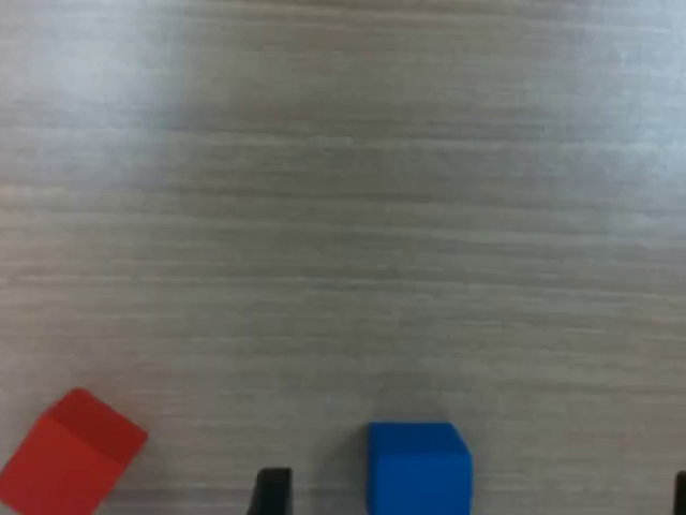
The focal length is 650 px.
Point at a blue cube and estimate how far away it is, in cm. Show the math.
Position in the image: (418, 470)
Endpoints: (368, 468), (473, 468)
Size in pixels = 473 - 368 = 105 px
True size ≈ 2.8 cm
Distance from the camera = focal length · true size / size in pixels = 650 · 2.8 / 105 = 17.3 cm
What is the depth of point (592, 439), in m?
0.20
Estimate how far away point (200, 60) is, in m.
0.19
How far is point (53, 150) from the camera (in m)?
0.19
